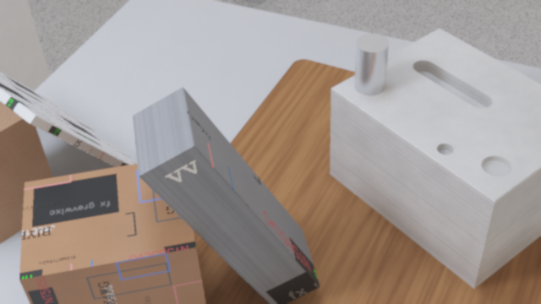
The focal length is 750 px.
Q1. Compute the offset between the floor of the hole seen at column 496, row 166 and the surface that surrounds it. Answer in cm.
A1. 0.4cm

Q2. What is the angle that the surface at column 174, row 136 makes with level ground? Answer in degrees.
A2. 25 degrees

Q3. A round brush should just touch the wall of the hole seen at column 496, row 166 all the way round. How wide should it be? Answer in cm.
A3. 1.7cm

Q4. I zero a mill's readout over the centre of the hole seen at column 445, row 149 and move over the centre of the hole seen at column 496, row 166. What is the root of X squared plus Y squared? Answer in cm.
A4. 3.0cm

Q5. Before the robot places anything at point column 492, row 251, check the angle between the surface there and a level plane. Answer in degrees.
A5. 90 degrees

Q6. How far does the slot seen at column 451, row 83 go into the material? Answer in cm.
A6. 0.9cm

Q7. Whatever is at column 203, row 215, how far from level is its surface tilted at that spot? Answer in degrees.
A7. 90 degrees

